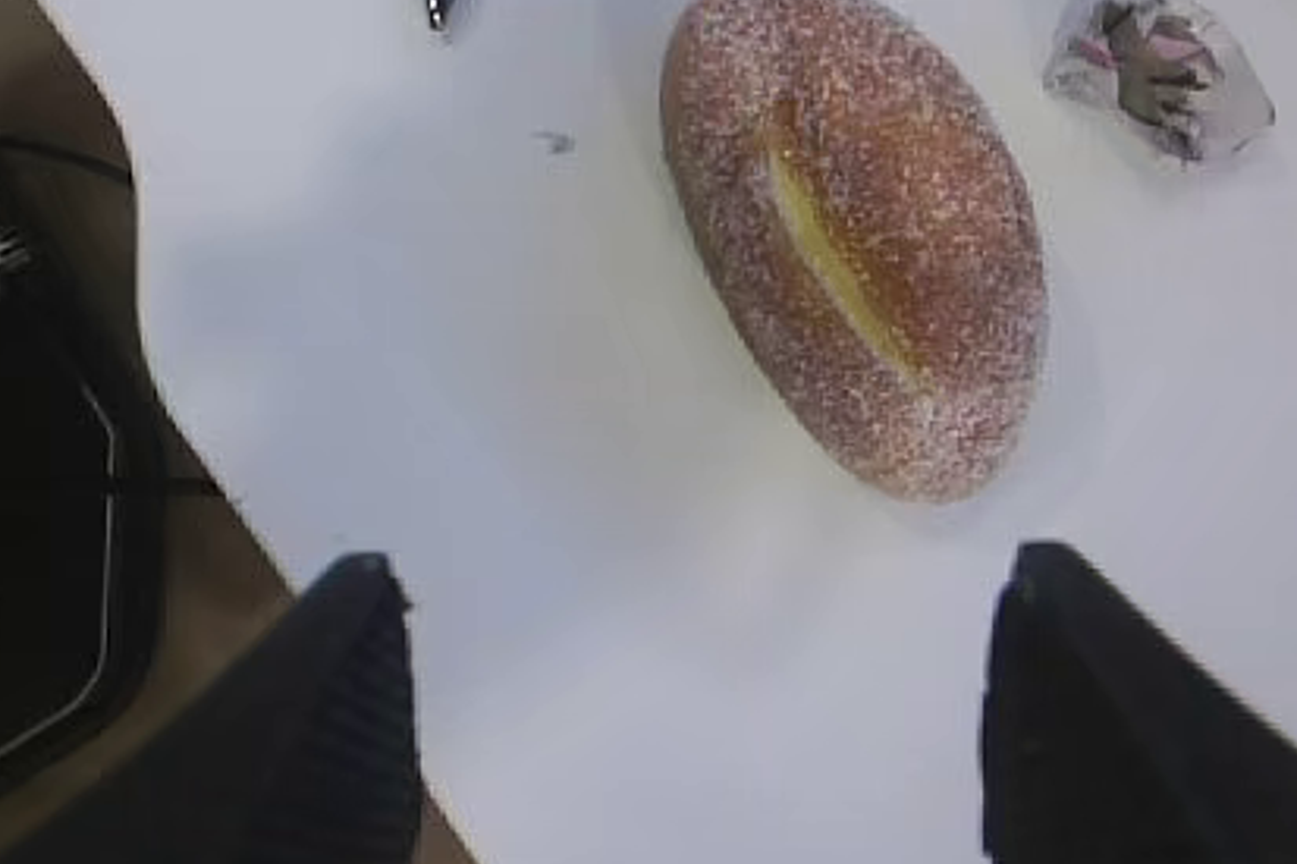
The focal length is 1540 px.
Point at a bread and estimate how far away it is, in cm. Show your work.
Location: (852, 193)
Edges: (726, 300), (1006, 151)
Size in the image = √((1006 - 726)² + (300 - 151)²) = 317 px
Actual size ≈ 6.0 cm
Distance = focal length · actual size / size in the image = 1540 · 6.0 / 317 = 29.1 cm
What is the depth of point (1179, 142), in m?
0.34
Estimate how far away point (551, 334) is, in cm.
32.8
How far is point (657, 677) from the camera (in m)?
0.33
